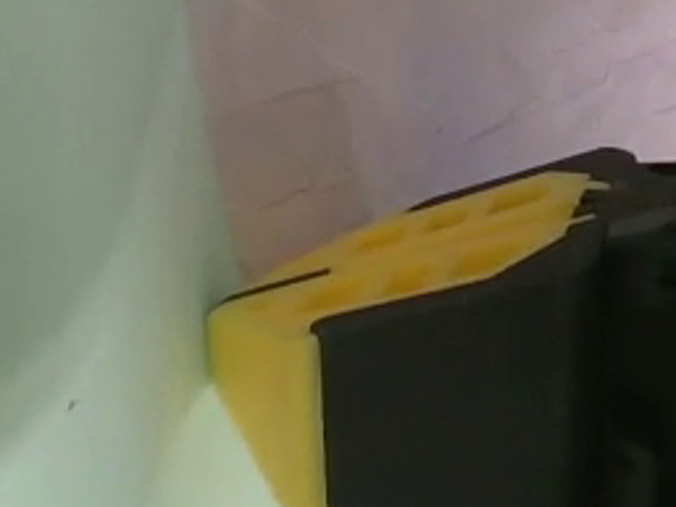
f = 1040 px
depth of pixel (432,119):
20.0 cm
estimated depth of pixel (448,474):
13.5 cm
distance from camera to pixel (595,390):
12.8 cm
camera depth of pixel (303,72):
17.7 cm
